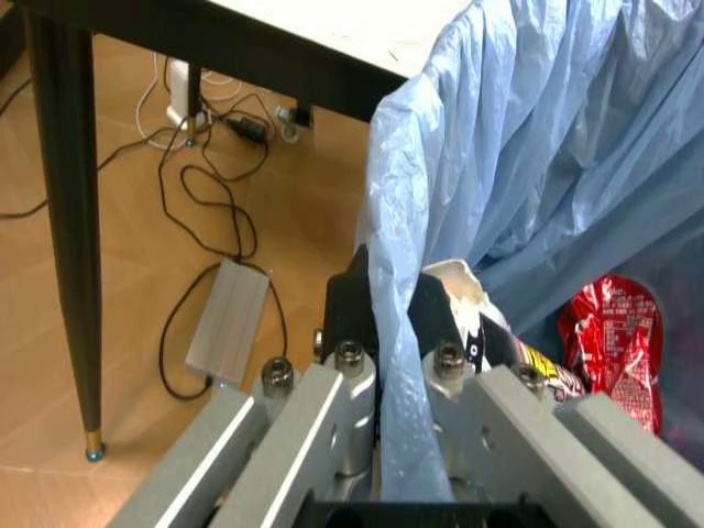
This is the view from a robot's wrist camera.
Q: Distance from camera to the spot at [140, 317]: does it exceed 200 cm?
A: Nope.
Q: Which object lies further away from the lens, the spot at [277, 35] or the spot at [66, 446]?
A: The spot at [66, 446].
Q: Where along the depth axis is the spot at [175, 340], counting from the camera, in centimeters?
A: 85.1 cm.
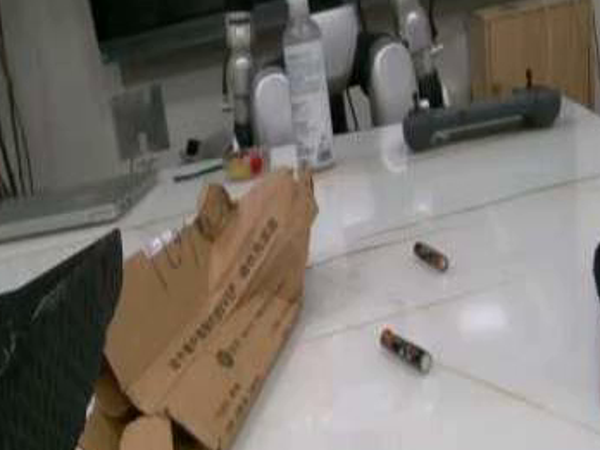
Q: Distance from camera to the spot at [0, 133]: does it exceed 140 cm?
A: Yep.
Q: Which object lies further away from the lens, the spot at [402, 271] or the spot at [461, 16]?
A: The spot at [461, 16].
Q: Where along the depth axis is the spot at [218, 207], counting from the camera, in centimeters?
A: 41.9 cm.
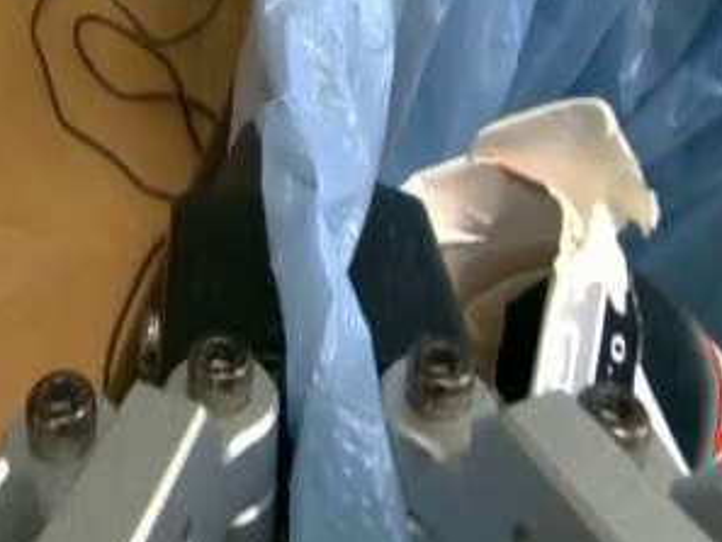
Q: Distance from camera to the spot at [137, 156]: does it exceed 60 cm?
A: Yep.
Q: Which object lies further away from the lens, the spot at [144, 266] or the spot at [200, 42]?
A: The spot at [200, 42].
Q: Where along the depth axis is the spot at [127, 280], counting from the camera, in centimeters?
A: 95.8 cm.
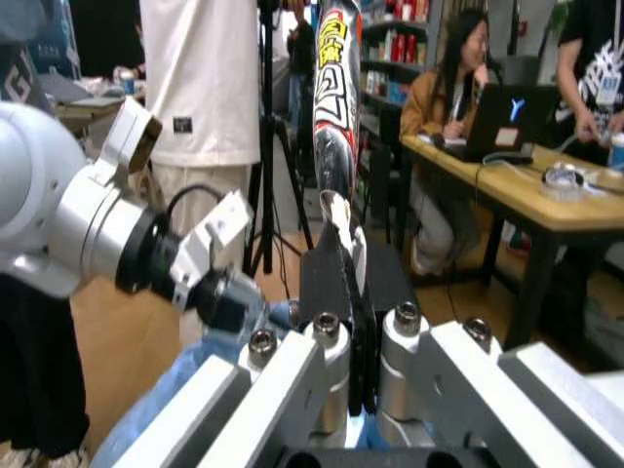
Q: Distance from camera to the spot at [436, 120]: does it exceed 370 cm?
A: Nope.
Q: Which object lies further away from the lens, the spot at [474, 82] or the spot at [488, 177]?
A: The spot at [474, 82].
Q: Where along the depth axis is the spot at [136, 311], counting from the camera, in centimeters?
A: 160.4 cm.
